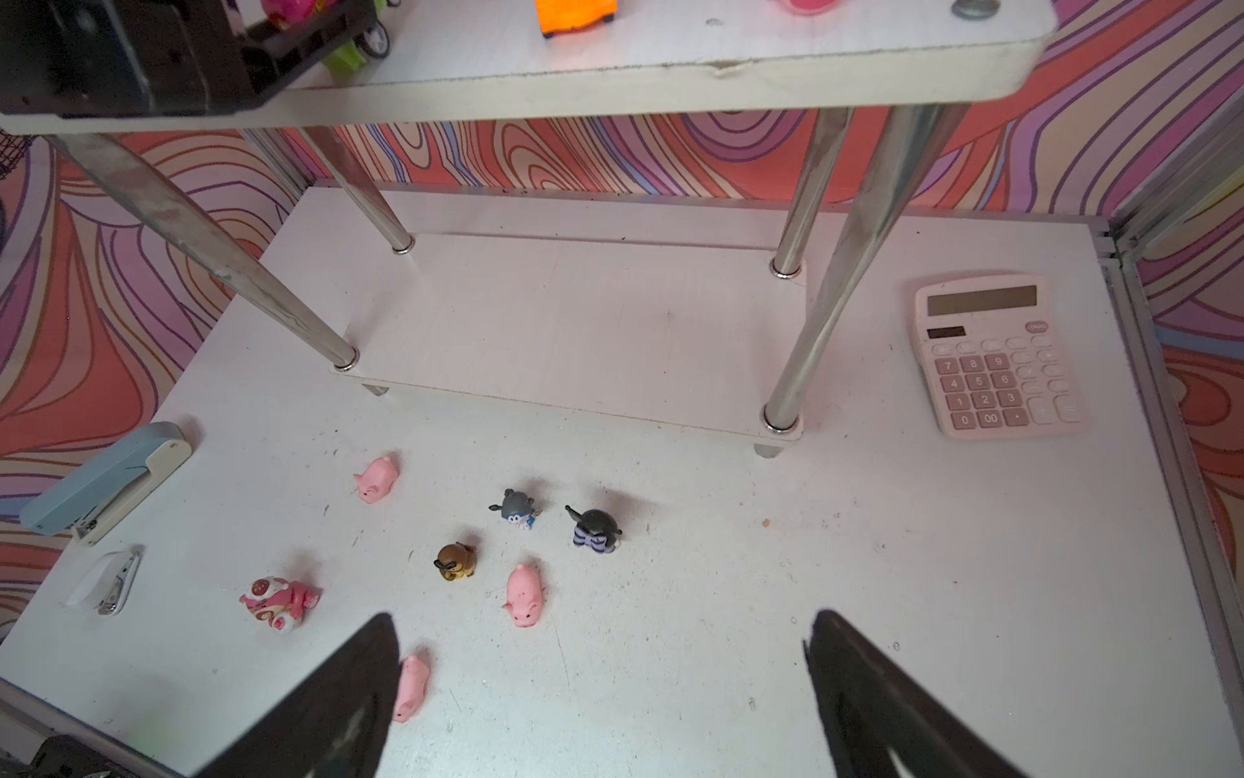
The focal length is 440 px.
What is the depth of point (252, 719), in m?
0.410
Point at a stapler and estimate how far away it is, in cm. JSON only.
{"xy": [92, 498], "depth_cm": 50.1}
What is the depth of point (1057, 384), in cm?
41.4
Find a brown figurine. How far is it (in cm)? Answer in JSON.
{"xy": [455, 560], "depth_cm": 40.7}
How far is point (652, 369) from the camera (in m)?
0.431
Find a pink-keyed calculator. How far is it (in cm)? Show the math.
Position in the image: (991, 352)
Edges: (969, 277), (1018, 437)
Size in the image = sqrt((1018 - 969)^2 + (437 - 277)^2) = 167 px
Real size: about 15.4 cm
Distance from the camera = focal length * real size / size in the image = 440 * 15.4 / 167 = 40.6 cm
